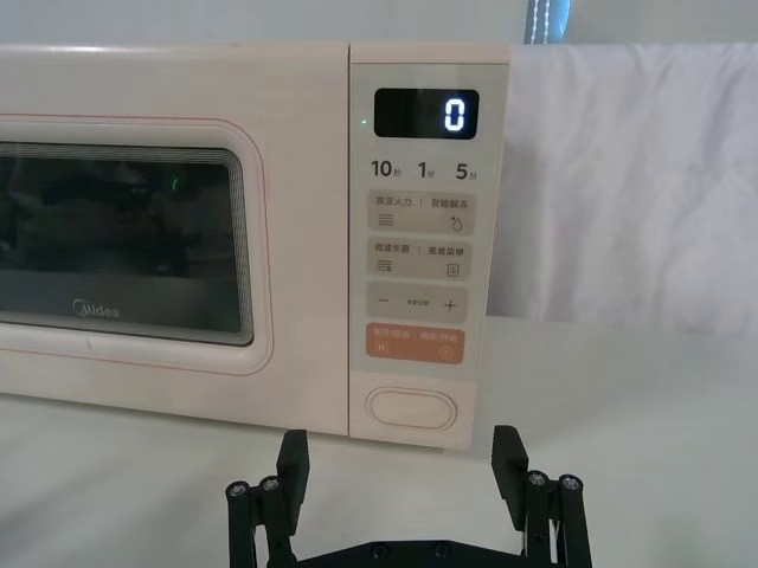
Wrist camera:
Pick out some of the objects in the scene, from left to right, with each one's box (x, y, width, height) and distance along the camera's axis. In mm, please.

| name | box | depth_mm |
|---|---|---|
| pink microwave oven | [0, 43, 509, 404] | 269 |
| white cloth | [489, 45, 269, 290] | 555 |

